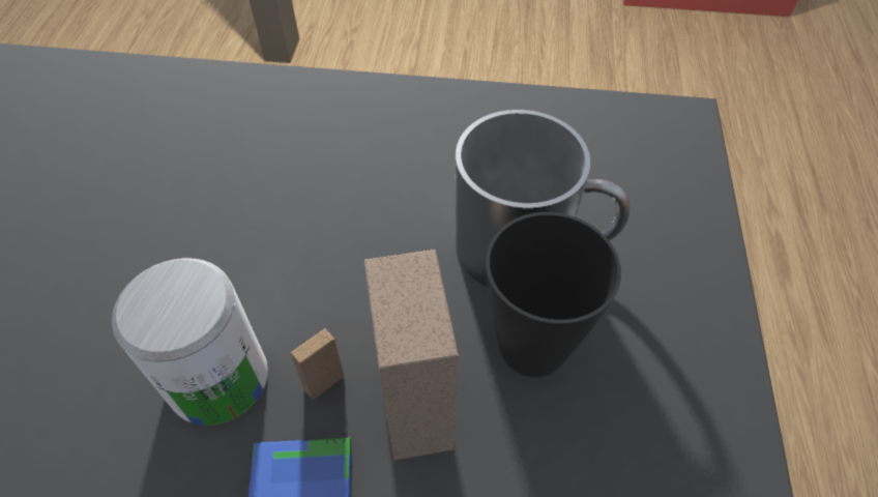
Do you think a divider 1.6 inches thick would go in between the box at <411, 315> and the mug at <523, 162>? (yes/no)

yes

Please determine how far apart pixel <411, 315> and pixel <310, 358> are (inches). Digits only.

4.5

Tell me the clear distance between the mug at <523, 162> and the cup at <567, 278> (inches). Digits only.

0.2

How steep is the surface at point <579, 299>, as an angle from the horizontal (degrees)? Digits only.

81

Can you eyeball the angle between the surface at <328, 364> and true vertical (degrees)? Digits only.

0

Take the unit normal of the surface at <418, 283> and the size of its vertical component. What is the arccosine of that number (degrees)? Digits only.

0

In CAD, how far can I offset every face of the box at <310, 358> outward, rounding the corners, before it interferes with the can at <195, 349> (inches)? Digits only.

1.1

